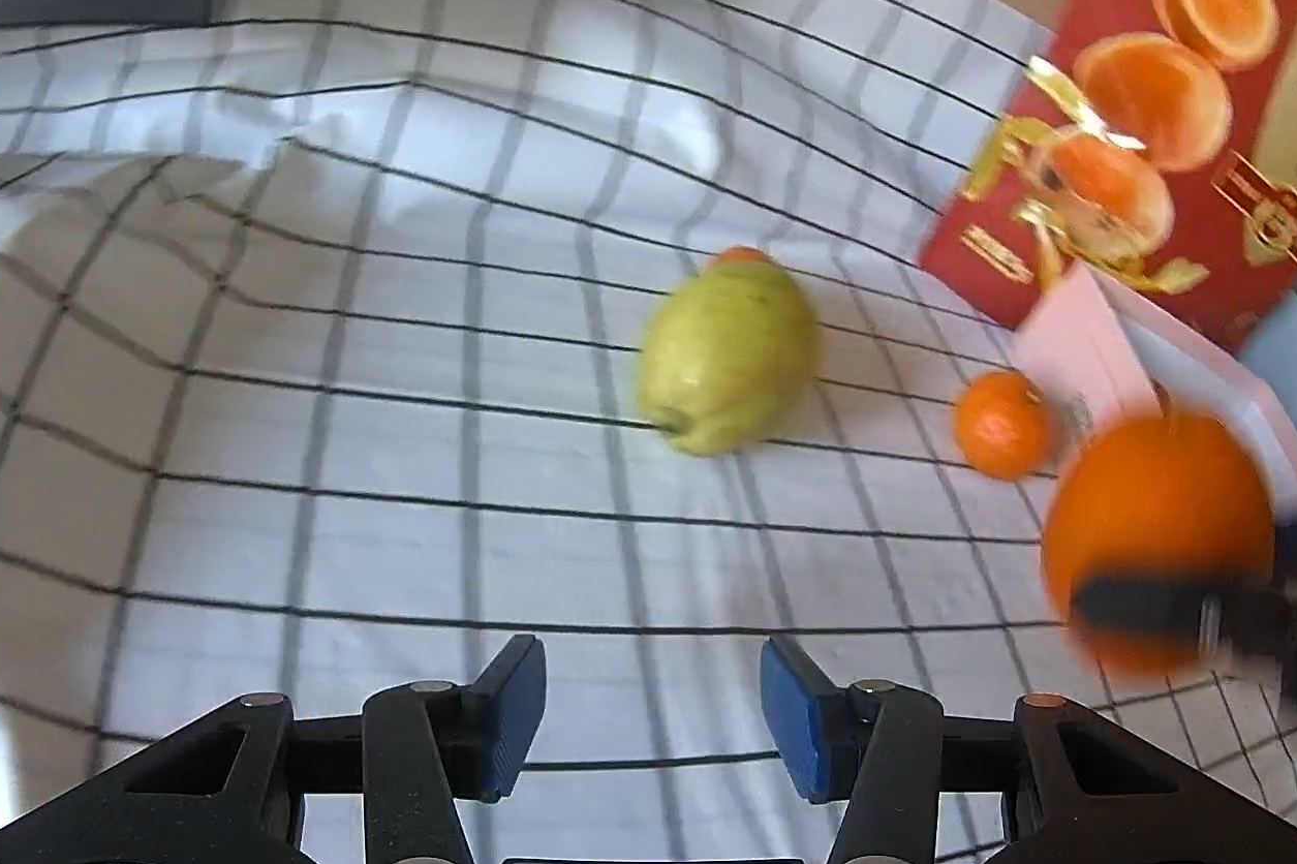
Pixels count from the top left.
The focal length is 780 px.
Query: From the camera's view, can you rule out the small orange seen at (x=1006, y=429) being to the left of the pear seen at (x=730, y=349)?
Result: Yes
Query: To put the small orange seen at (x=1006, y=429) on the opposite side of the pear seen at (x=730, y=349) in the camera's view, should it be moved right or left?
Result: Left
